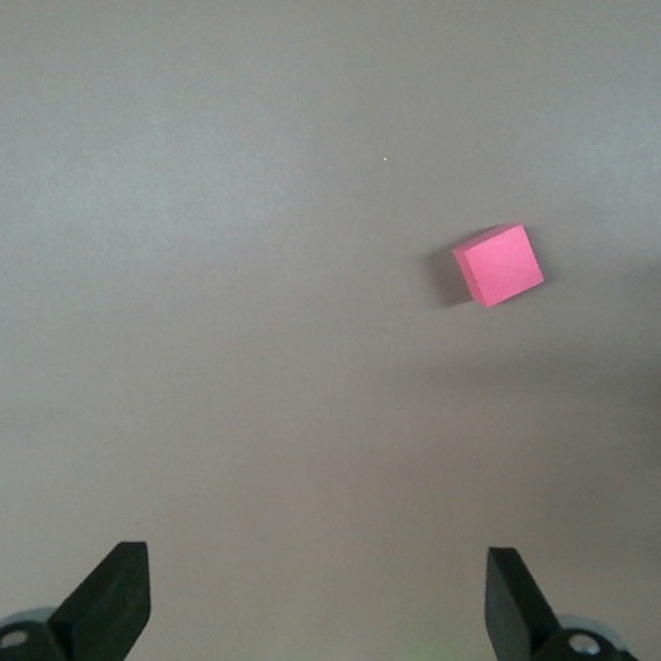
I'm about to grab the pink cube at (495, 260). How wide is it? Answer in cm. 6.5
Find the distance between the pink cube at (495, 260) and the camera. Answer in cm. 53.8
